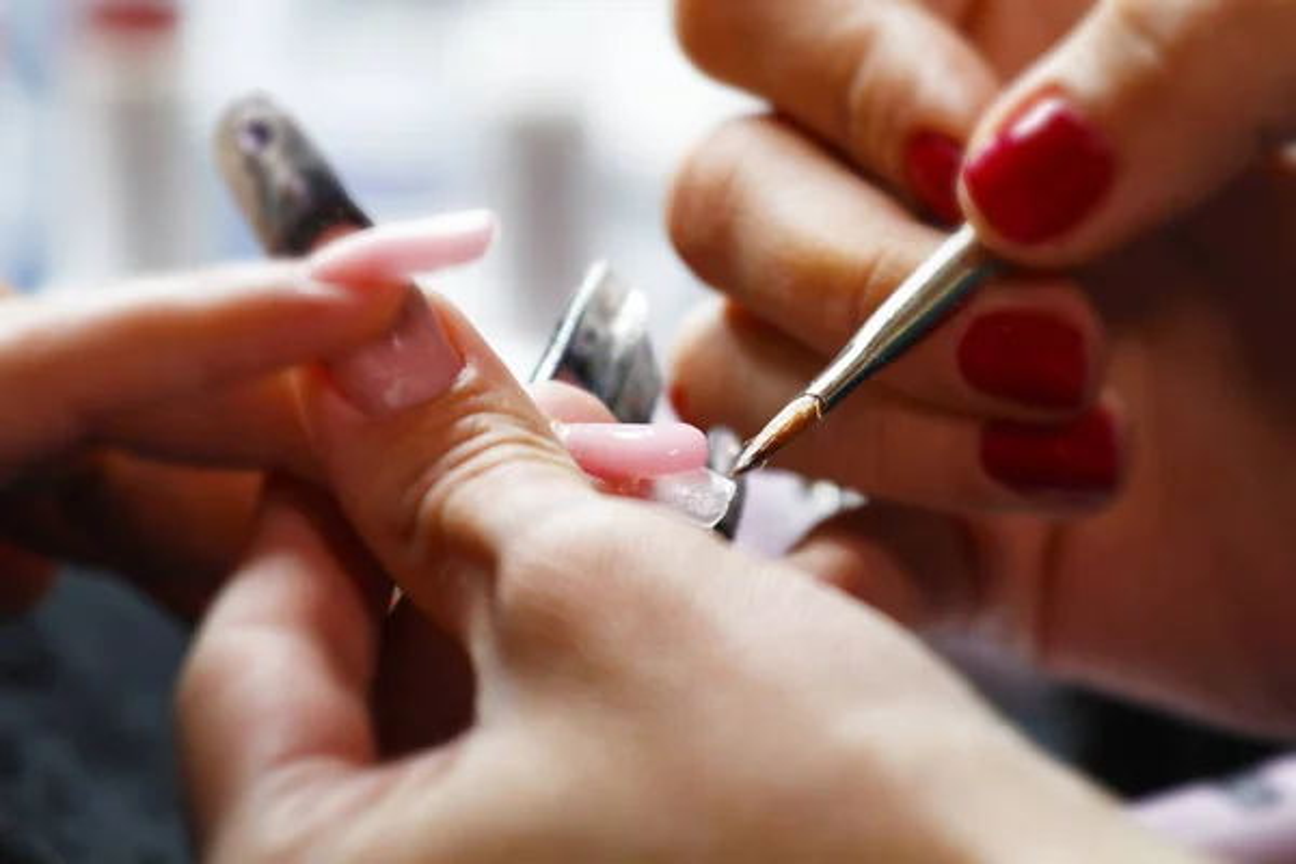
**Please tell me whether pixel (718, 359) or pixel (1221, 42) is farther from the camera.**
Pixel (718, 359) sits farther back.

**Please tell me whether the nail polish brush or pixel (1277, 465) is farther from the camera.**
Pixel (1277, 465) sits farther back.

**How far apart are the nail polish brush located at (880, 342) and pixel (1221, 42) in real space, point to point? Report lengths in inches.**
About 2.0 inches, straight-line.

